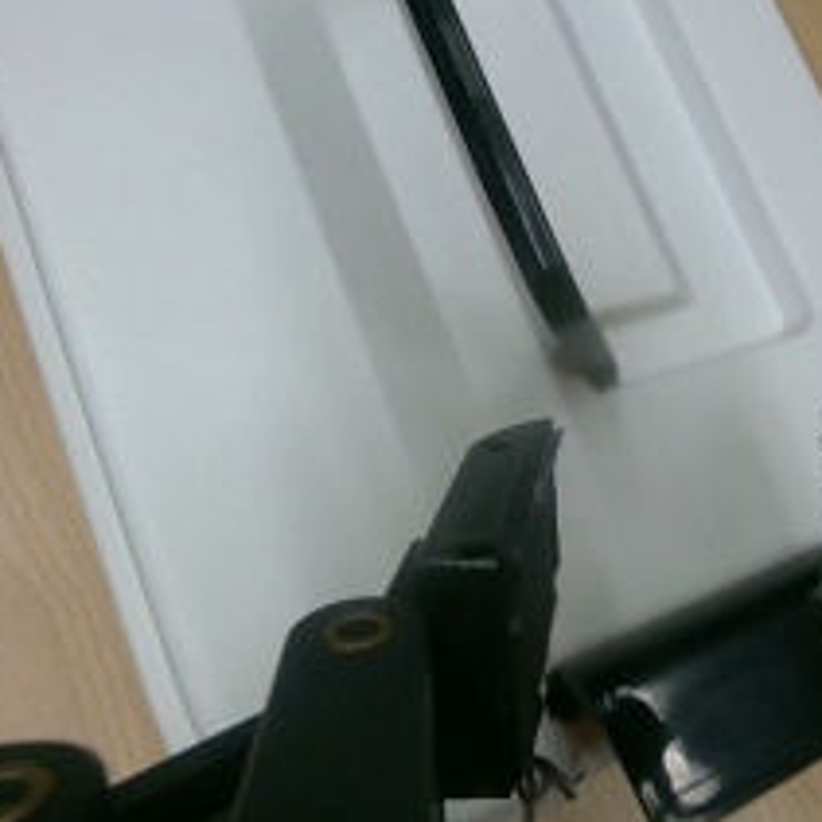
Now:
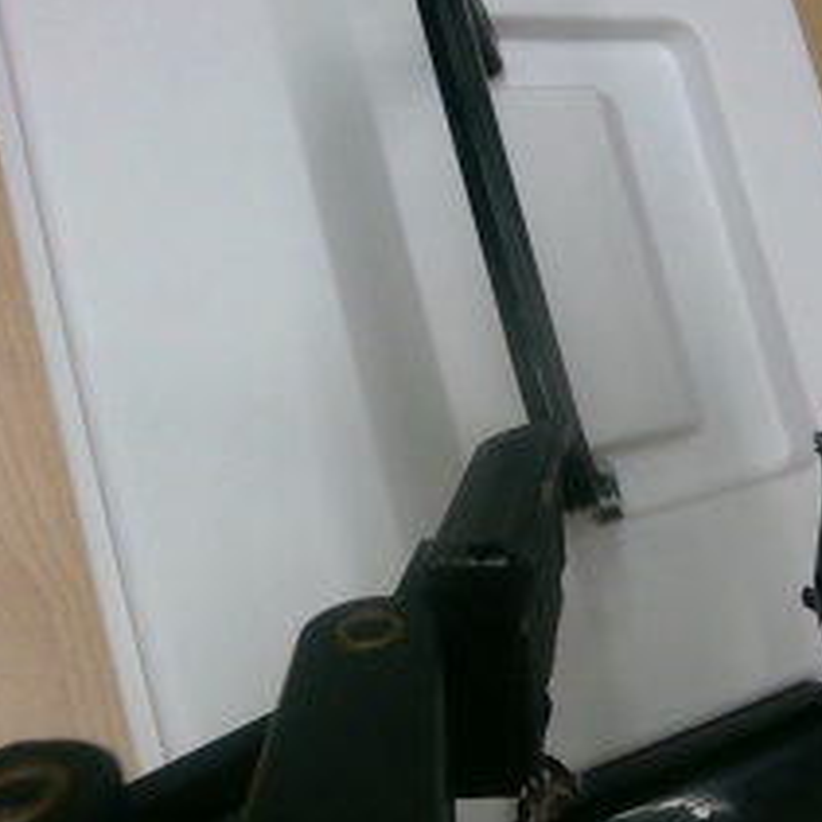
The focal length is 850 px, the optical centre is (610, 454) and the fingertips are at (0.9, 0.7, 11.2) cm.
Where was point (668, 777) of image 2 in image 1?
[666, 648]
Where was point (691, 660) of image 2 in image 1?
[685, 531]
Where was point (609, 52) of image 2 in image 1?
out of view
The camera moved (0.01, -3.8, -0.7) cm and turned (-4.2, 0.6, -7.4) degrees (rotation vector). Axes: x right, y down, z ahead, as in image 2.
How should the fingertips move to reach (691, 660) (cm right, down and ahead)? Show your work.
Match in image 1: (685, 531)
Lens distortion: small
Corrected for the turn = (685, 531) rotated by (4.2, -0.6, 7.4) degrees = (669, 477)
Disparity in y = 477 - 660 = -183 px
Pixels from centre = 477 - 454 = 23 px
Depth = (focal length × move down - pixels from centre × move ahead) / disparity = (850 × (-3.8) - 23 × (-0.7)) / (-183) = (-3230 - (-16.1)) / (-183) = -3213.9 / (-183) = 17.6 cm
Right of the camera = (x - centre x) × depth / focal length = (691 - 610) × 17.6 / 850 = 1.7 cm
Down from the camera = (y - centre y) × depth / focal length = (660 - 454) × 17.6 / 850 = 4.3 cm
Offset = (right, down, depth) - fingertips = (1.7, 4.3, 17.6) - (0.9, 0.7, 11.2) = (0.8, 3.6, 6.4) cm
Between the fingers? no
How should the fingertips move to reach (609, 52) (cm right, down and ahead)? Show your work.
Match in image 1: out of view, so can't triangulate
Depth by eye ≈ 19.4 cm
Right of the camera = (x - centre x) × depth / focal length = (609 - 610) × 19.4 / 850 = 0.0 cm
Down from the camera = (y - centre y) × depth / focal length = (52 - 454) × 19.4 / 850 = -9.2 cm
Offset = (right, down, depth) - fingertips = (0.0, -9.2, 19.4) - (0.9, 0.7, 11.2) = (-0.9, -9.9, 8.2) cm
Between the fingers? no
